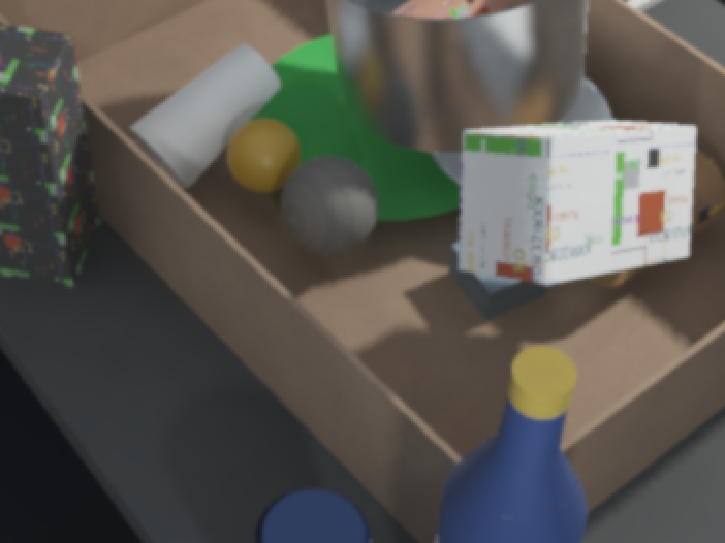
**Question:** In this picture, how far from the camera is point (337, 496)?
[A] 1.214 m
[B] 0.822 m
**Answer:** [B] 0.822 m

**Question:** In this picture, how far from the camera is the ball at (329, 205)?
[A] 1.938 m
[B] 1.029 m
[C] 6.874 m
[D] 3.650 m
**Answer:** [B] 1.029 m

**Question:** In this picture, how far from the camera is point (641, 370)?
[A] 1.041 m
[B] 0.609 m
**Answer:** [A] 1.041 m

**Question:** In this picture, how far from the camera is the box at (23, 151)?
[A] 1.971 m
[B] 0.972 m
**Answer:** [B] 0.972 m

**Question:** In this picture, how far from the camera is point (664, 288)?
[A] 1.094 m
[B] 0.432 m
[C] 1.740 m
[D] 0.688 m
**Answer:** [A] 1.094 m

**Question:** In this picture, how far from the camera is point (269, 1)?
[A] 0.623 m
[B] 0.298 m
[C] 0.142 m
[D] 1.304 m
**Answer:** [D] 1.304 m

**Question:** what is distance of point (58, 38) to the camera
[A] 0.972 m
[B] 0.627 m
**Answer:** [A] 0.972 m

